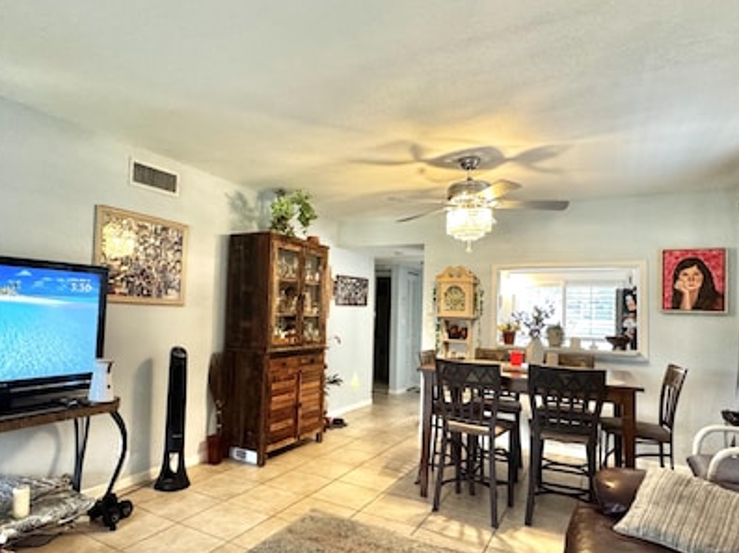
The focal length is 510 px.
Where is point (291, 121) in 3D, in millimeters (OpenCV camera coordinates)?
(-493, -938, 3100)

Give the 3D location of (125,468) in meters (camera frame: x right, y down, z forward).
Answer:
(-1.76, 1.38, 3.44)

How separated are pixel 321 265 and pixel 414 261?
3.21m

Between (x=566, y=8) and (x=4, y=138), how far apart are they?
2.89 meters

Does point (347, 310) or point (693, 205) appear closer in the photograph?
point (693, 205)

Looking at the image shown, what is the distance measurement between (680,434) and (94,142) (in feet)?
17.8

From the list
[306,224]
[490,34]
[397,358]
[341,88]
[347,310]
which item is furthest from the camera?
[397,358]

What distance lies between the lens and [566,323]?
5320 mm

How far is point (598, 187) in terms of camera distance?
15.5 ft

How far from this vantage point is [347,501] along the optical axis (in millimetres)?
3466

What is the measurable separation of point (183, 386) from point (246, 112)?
1988 millimetres

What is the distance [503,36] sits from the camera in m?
2.20

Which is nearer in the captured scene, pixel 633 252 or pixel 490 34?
pixel 490 34

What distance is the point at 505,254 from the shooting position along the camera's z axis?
5.54 m

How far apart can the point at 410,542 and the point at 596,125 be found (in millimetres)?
2682

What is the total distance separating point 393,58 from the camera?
2354 millimetres

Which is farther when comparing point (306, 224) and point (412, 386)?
point (412, 386)

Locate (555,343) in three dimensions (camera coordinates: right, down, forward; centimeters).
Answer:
(153, 57, 445)

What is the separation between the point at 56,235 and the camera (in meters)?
2.99

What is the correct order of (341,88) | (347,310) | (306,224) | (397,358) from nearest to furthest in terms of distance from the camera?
1. (341,88)
2. (306,224)
3. (347,310)
4. (397,358)

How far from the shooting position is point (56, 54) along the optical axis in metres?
2.25

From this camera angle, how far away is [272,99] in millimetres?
2775

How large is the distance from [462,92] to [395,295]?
5.91 m
